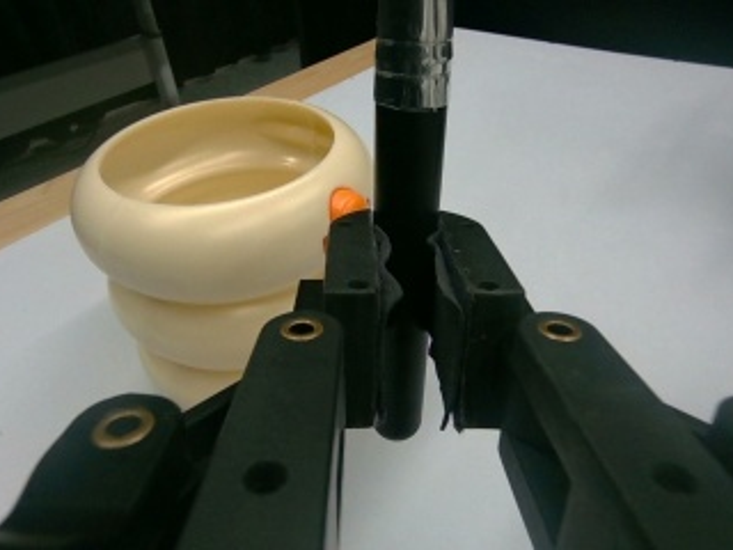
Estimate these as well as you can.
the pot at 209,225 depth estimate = 14.0 cm.
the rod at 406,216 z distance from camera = 10.0 cm.
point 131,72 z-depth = 164.8 cm.
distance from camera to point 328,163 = 15.5 cm.
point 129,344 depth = 23.4 cm.
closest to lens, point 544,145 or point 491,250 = Point 491,250.
